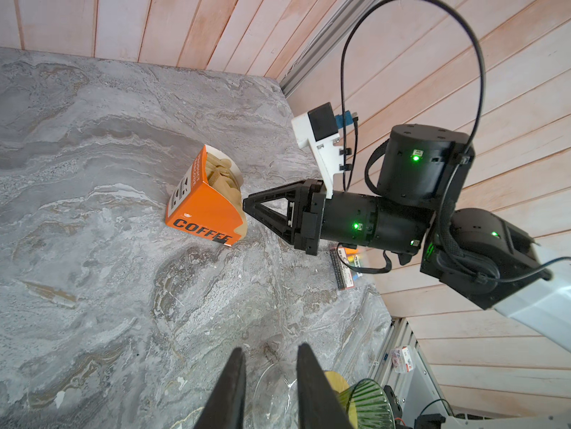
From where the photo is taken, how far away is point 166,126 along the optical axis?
1.286ft

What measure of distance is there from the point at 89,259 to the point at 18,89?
209mm

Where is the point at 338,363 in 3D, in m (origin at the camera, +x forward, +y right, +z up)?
(0.486, 0.106, -0.280)

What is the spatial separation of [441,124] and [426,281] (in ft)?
1.230

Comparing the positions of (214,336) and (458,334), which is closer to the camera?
(214,336)

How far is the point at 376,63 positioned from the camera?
0.592 metres

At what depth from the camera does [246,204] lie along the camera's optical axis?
310 millimetres

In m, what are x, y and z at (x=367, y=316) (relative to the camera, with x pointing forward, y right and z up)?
(0.606, 0.202, -0.238)

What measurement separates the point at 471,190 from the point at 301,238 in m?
0.504

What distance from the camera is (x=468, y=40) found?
500 millimetres

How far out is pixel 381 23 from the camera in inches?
22.18

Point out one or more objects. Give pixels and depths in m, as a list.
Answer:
- filter box (203, 208): 0.306 m

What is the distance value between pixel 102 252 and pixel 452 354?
0.862 m

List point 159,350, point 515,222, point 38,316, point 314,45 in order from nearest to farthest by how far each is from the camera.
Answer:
point 38,316 < point 159,350 < point 515,222 < point 314,45

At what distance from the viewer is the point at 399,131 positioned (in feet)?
0.761

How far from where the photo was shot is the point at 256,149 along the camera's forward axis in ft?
1.725

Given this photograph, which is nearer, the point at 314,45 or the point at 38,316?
the point at 38,316

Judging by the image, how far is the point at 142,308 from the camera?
0.286 meters
